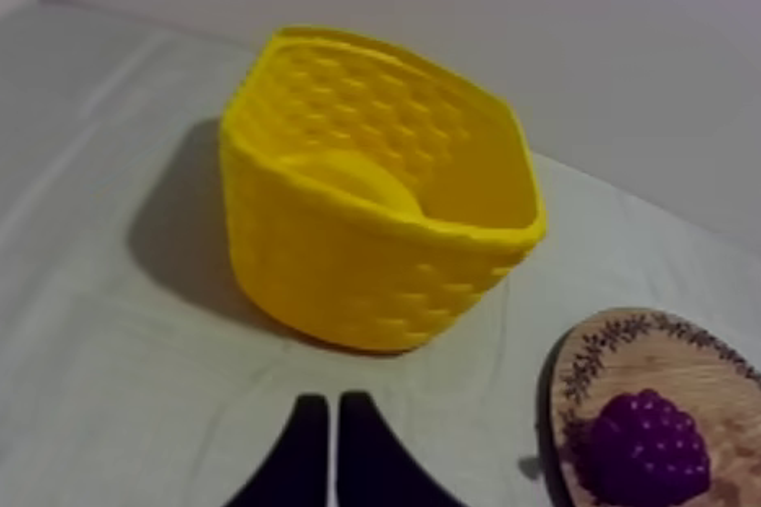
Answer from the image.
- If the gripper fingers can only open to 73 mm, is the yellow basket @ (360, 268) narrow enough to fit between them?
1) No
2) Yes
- 1) No
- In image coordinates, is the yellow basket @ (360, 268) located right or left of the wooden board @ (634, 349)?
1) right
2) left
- 2) left
